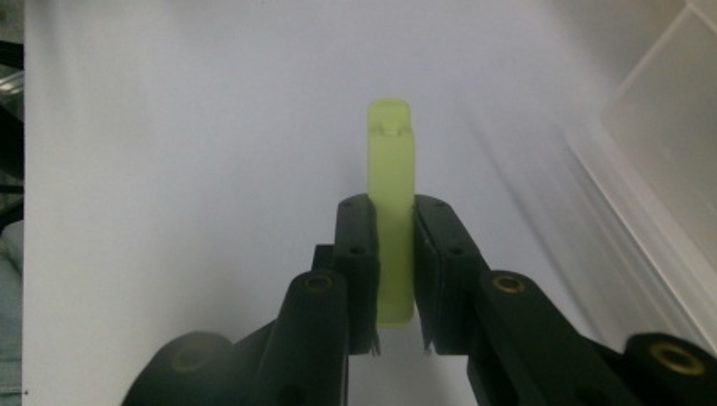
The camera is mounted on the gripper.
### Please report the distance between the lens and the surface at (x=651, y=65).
Roughly 6.8 inches from the viewpoint.

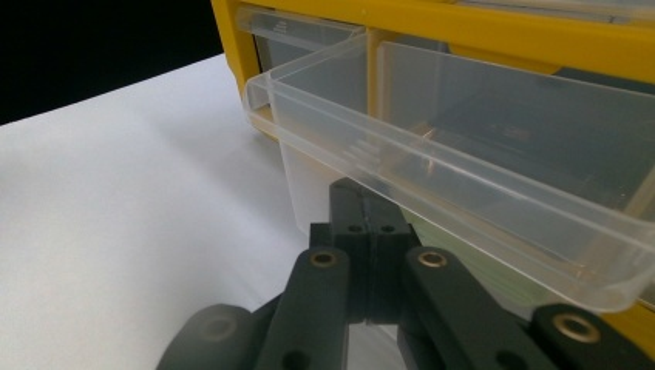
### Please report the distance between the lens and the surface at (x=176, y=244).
Roughly 8.1 inches from the viewpoint.

